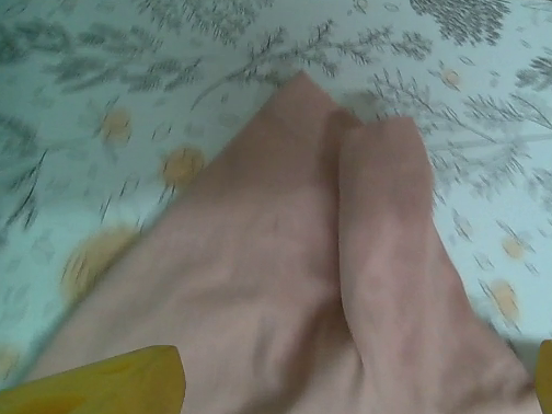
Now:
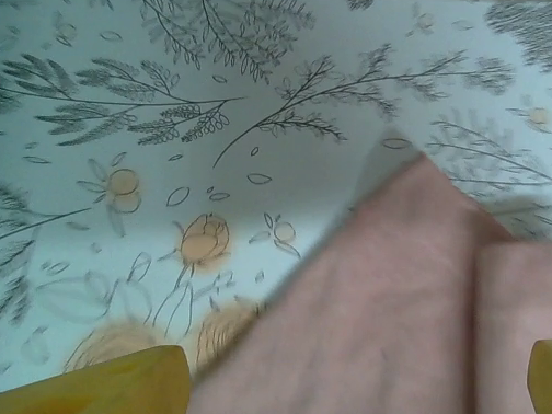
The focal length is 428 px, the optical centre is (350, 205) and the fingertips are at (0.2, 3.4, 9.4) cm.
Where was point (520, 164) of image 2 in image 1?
[437, 114]
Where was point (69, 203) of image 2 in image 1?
[71, 136]
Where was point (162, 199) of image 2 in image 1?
[148, 135]
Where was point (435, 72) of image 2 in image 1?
[369, 43]
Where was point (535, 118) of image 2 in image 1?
[448, 79]
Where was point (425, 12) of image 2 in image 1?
out of view
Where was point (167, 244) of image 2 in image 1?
[152, 169]
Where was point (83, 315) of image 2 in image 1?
[82, 223]
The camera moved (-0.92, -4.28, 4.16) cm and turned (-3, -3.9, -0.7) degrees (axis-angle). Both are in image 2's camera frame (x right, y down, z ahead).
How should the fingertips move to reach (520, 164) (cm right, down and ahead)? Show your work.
In image 1: (437, 114)
Lens distortion: small
Corrected for the turn = (437, 114) rotated by (3, 3.9, 0.7) degrees = (470, 90)
Disparity in y = 90 - 164 = -74 px
Pixels from centre = 90 - 205 = -115 px
Depth = (focal length * move down - pixels from centre * move ahead) / disparity = (428 * (-4.28) - (-115) * 4.16) / (-74) = (-1831.84 - (-478.4)) / (-74) = -1353.44 / (-74) = 18.3 cm
Right of the camera = (x - centre x) * depth / focal length = (520 - 350) * 18.3 / 428 = 7.3 cm
Down from the camera = (y - centre y) * depth / focal length = (164 - 205) * 18.3 / 428 = -1.8 cm
From the fingertips = (right, down, depth) - fingertips = (7.3, -1.8, 18.3) - (0.2, 3.4, 9.4) = (7.1, -5.2, 8.9) cm
Is that point where the fingertips would close? no
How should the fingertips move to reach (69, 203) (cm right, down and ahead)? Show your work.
In image 1: (71, 136)
Lens distortion: small
Corrected for the turn = (71, 136) rotated by (3, 3.9, 0.7) degrees = (109, 113)
Disparity in y = 113 - 203 = -90 px
Pixels from centre = 113 - 205 = -92 px
Depth = (focal length * move down - pixels from centre * move ahead) / disparity = (428 * (-4.28) - (-92) * 4.16) / (-90) = (-1831.84 - (-382.72)) / (-90) = -1449.12 / (-90) = 16.1 cm
Right of the camera = (x - centre x) * depth / focal length = (69 - 350) * 16.1 / 428 = -10.6 cm
Down from the camera = (y - centre y) * depth / focal length = (203 - 205) * 16.1 / 428 = -0.1 cm
From the fingertips = (right, down, depth) - fingertips = (-10.6, -0.1, 16.1) - (0.2, 3.4, 9.4) = (-10.8, -3.5, 6.7) cm
Is that point where the fingertips would close? no
